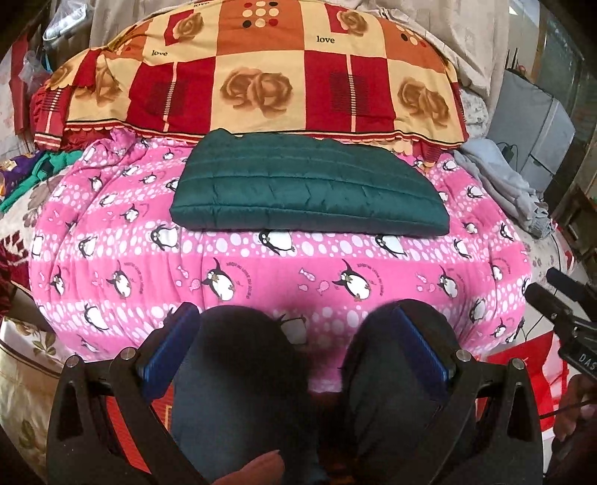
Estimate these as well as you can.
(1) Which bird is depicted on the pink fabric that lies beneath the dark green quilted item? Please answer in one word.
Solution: Penguin
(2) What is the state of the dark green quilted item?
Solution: The dark green quilted item is folded.
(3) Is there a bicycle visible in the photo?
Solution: No, there is not.
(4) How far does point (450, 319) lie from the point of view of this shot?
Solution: About 328 mm.
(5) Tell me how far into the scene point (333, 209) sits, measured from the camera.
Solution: About 312 mm.
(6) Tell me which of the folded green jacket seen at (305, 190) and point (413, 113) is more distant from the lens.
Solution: Point (413, 113).
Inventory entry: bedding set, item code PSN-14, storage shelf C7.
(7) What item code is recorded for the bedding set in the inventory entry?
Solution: The item code is PSN-14.
